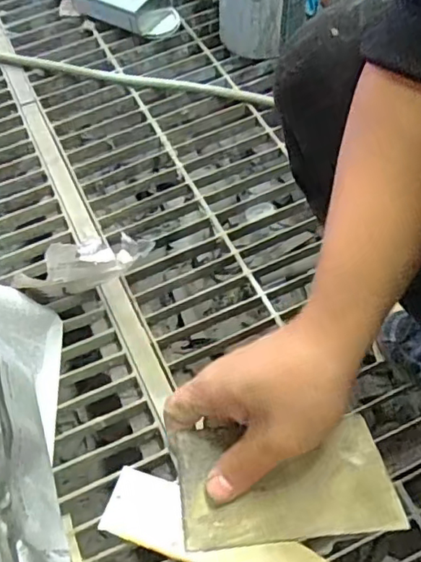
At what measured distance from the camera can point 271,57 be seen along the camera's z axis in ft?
3.571

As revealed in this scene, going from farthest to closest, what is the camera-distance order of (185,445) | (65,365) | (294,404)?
(65,365) → (185,445) → (294,404)

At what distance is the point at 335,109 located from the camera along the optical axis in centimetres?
44.5

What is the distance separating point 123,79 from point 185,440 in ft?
2.842

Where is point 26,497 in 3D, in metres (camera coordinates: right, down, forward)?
(-0.170, 0.199, 0.520)

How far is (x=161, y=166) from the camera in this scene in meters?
0.983

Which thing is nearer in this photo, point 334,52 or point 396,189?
point 396,189

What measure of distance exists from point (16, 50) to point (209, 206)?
0.538 meters

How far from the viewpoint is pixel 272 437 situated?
338 millimetres

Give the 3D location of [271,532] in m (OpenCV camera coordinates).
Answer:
(0.038, 0.157, 0.362)

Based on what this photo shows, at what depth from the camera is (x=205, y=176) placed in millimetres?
971

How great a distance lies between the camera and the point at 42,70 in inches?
43.39

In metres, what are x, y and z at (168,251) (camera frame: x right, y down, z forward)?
(-0.067, -0.047, 0.894)

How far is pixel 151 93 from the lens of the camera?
1.062 m

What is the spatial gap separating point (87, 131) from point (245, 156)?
0.293 meters

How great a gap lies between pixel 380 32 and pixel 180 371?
52.9 centimetres

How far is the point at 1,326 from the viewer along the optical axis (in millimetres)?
713

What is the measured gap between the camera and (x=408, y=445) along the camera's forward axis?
2.433 feet

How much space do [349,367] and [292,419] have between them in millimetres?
46

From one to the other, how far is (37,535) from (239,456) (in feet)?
0.801

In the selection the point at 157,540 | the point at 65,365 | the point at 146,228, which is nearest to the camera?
the point at 157,540

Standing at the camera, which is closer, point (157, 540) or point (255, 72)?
point (157, 540)

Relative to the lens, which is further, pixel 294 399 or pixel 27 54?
pixel 27 54
